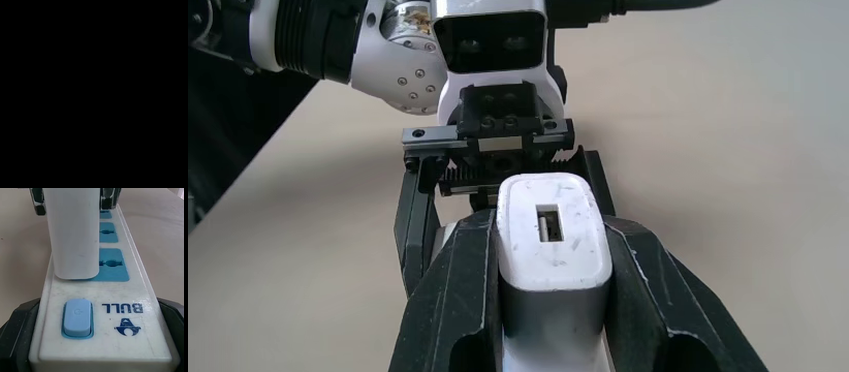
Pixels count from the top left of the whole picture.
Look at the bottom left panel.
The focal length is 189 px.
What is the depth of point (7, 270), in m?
0.156
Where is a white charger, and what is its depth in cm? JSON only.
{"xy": [71, 225], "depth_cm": 7.6}
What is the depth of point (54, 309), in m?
0.084
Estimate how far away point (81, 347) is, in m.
0.071
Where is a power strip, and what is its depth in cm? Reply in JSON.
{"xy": [106, 332], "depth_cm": 7.6}
